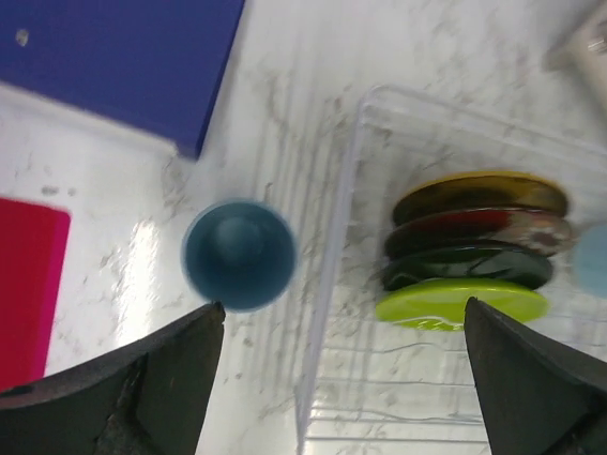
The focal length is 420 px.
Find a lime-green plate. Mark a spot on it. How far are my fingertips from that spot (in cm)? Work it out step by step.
Where the fingertips would meet: at (342, 311), depth ~ 14.9 cm
Lime-green plate: at (433, 304), depth ~ 33.5 cm
Forward = object depth - fingertip depth = 33.5 - 14.9 = 18.6 cm
Right of the fingertips ~ 7.0 cm
Down from the fingertips ~ 1.8 cm
Distance = sqrt(forward**2 + right**2 + down**2) = sqrt(18.6**2 + 7.0**2 + 1.8**2) = 20.0 cm
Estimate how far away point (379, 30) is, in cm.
40.0
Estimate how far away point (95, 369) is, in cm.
8.7
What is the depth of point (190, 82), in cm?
29.3
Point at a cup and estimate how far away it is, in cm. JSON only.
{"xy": [240, 245], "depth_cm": 38.4}
